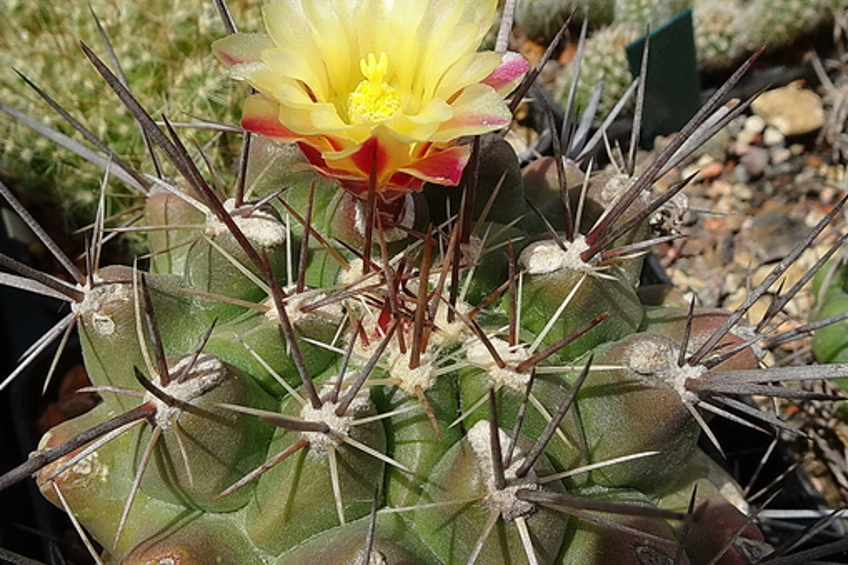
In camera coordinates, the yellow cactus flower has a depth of 17.3 centimetres.
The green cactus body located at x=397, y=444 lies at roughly 18.1 centimetres from the camera.
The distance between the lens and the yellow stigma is 17.4 centimetres.
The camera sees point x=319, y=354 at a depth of 18.6 centimetres.
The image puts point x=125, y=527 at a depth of 19.0 centimetres.
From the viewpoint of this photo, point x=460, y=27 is 16.7 centimetres away.
